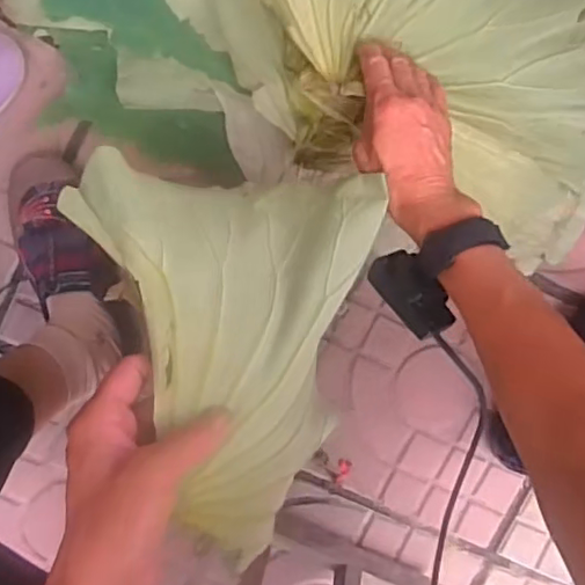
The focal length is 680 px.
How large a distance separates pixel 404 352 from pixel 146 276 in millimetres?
429

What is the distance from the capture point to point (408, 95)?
0.526 meters

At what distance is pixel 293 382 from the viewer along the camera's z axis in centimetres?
42.9

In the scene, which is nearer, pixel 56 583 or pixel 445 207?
pixel 56 583

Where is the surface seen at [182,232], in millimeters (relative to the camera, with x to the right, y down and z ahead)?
(-71, -39, 434)

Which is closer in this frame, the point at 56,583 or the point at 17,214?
the point at 56,583

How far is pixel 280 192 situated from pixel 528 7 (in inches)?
11.76

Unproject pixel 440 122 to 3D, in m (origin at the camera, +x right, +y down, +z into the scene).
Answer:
(0.112, -0.130, 0.534)

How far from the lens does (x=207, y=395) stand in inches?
15.01

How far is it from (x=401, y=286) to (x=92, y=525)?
285 millimetres

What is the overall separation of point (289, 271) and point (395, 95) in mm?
166

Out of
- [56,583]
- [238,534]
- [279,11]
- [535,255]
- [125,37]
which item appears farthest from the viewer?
[535,255]

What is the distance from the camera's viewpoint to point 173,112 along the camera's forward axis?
694mm

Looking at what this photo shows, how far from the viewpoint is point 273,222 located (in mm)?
497

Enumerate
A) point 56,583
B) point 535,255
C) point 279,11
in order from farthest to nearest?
point 535,255, point 279,11, point 56,583

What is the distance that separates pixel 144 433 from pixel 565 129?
492 mm

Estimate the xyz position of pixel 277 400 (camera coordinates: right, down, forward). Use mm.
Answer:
(-10, 65, 413)

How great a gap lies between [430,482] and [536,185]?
339mm

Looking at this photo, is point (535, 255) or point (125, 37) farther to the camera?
point (535, 255)

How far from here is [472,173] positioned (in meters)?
0.627

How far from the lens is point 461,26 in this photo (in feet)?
2.063

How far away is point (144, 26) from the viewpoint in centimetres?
63.6

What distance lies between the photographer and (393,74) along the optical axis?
1.763 ft
